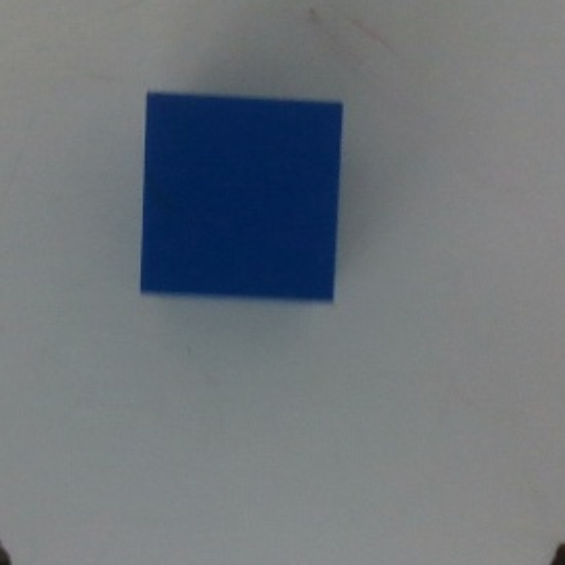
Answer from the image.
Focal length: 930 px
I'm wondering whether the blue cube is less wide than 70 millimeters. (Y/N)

Y.

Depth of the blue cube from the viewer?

234 millimeters.

